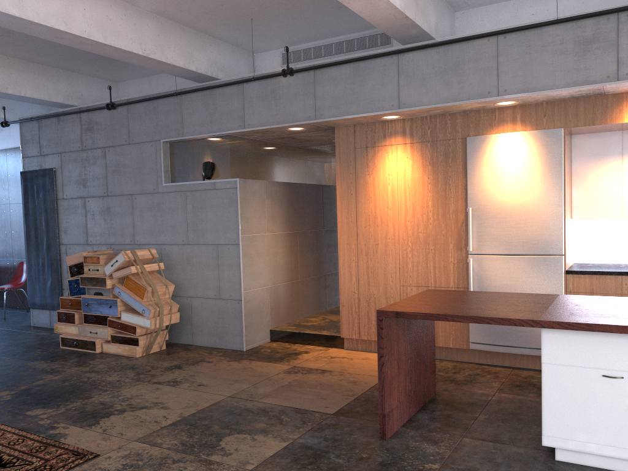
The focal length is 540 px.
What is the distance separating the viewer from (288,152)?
314 inches

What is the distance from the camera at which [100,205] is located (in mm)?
7889

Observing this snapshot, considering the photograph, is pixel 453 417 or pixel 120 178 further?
pixel 120 178

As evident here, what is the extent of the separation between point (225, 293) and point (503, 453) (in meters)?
4.15

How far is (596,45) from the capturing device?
15.4ft

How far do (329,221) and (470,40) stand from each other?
4.04 metres

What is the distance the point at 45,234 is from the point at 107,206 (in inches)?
58.5

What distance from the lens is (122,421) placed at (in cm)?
452

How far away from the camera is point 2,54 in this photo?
24.1 feet

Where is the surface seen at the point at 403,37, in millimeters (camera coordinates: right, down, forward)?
(681, -2167, 5613)

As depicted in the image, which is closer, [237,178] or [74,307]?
[237,178]

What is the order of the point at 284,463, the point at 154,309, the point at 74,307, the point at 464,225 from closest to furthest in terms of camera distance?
the point at 284,463 < the point at 464,225 < the point at 154,309 < the point at 74,307

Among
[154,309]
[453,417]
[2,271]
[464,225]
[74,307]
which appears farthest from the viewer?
[2,271]

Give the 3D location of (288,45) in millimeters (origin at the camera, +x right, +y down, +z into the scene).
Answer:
(-658, -2729, 7325)

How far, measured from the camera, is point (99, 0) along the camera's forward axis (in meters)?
5.46

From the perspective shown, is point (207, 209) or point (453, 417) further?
point (207, 209)

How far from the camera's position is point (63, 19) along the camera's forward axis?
16.8 feet

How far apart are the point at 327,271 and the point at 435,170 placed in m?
3.17

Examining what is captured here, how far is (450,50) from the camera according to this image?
17.4 ft

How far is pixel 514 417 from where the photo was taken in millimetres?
4330

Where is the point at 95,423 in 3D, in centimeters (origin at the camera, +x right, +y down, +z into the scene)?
(-199, 145, 448)

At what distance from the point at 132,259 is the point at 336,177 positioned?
2696 millimetres

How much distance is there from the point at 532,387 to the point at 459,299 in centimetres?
145
